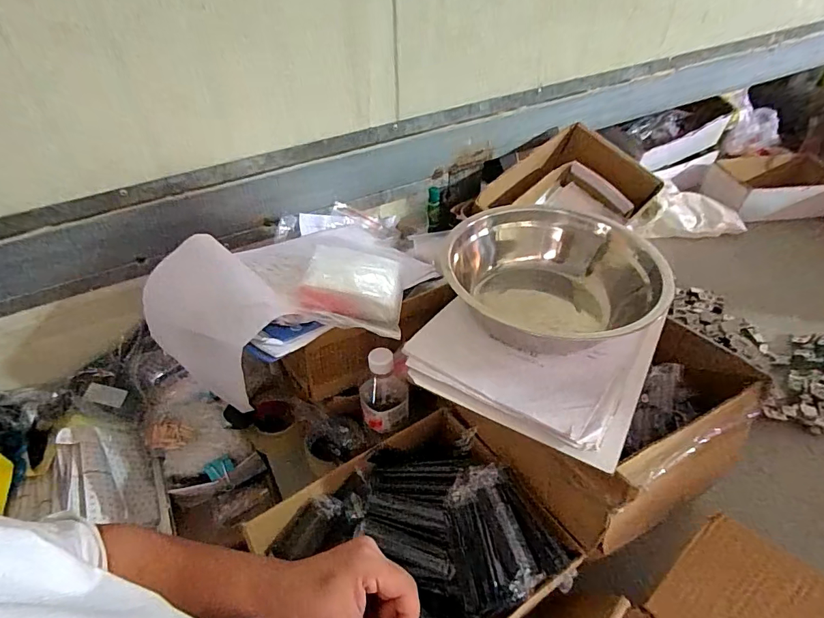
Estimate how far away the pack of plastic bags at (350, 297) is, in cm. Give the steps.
Endpoints: (305, 271), (401, 303)
Real size: about 13.3 cm
Size in pixels = sqrt((401 - 305)^2 + (303 - 271)^2) = 101 px
Focal length: about 440 px
Depth = focal length * real size / size in pixels = 440 * 13.3 / 101 = 57.9 cm
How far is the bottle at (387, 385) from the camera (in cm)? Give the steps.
Endpoints: (383, 347), (383, 434)
Real size: about 11.8 cm
Size in pixels = 434 - 347 = 87 px
Depth = focal length * real size / size in pixels = 440 * 11.8 / 87 = 59.7 cm
